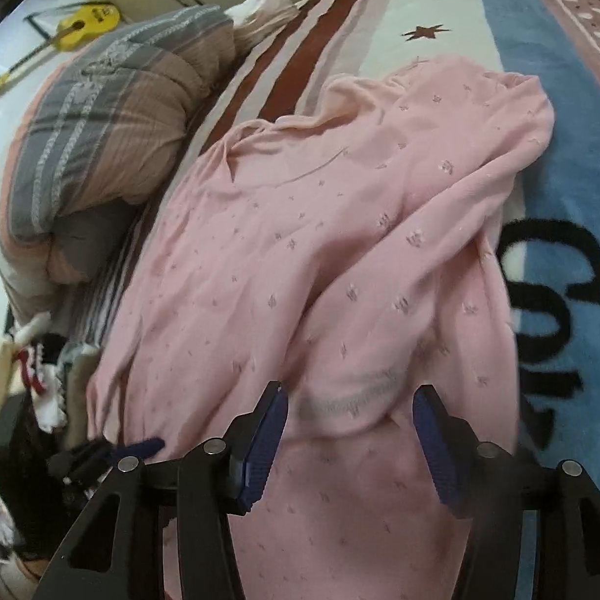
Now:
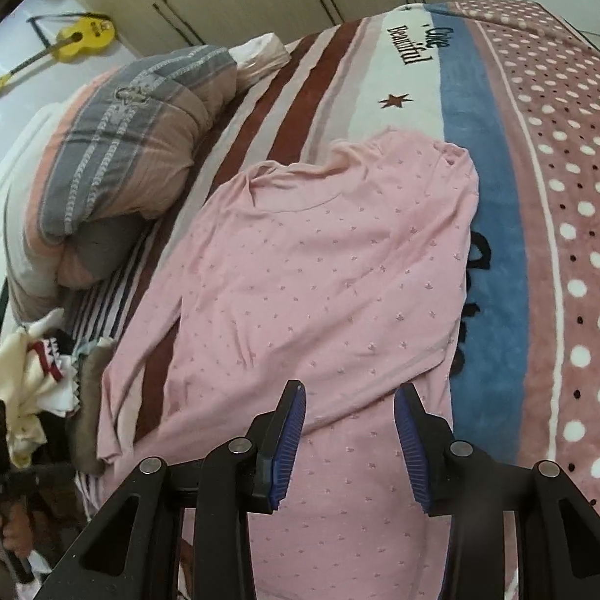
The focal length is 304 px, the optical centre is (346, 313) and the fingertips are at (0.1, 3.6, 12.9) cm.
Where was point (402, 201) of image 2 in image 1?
[438, 153]
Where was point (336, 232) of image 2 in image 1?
[329, 216]
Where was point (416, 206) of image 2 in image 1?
[459, 155]
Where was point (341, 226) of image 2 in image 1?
[340, 205]
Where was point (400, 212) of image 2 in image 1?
[434, 168]
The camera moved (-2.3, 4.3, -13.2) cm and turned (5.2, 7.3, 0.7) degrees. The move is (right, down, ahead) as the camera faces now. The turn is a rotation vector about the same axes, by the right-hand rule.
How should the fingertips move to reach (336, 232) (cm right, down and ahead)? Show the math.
In image 1: (329, 216)
Lens distortion: small
Corrected for the turn = (329, 216) rotated by (-5.2, -7.3, -0.7) degrees = (290, 245)
Disparity in x = 290 - 336 = -46 px
Pixels from centre = 290 - 346 = -56 px
Depth = (focal length · move right - pixels from centre · move ahead) / disparity = (304 · (-2.3) - (-56) · (-13.2)) / (-46) = (-699.2 - 739.2) / (-46) = -1438.4 / (-46) = 31.3 cm
Right of the camera ≈ -1.1 cm
Down from the camera ≈ -8.5 cm
Offset = (right, down, depth) - fingertips = (-1.1, -8.5, 31.3) - (0.1, 3.6, 12.9) = (-1.2, -12.1, 18.4) cm
Between the fingers? no
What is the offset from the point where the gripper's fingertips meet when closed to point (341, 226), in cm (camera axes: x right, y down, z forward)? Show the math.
In image 1: (340, 205)
Lens distortion: small
Corrected for the turn = (340, 205) rotated by (-5.2, -7.3, -0.7) degrees = (300, 235)
Disparity in x = 300 - 341 = -41 px
Pixels from centre = 300 - 346 = -46 px
Depth = (focal length · move right - pixels from centre · move ahead) / disparity = (304 · (-2.3) - (-46) · (-13.2)) / (-41) = (-699.2 - 607.2) / (-41) = -1306.4 / (-41) = 31.9 cm
Right of the camera ≈ -0.5 cm
Down from the camera ≈ -9.4 cm
Offset = (right, down, depth) - fingertips = (-0.5, -9.4, 31.9) - (0.1, 3.6, 12.9) = (-0.6, -13.0, 19.0) cm
Between the fingers? no
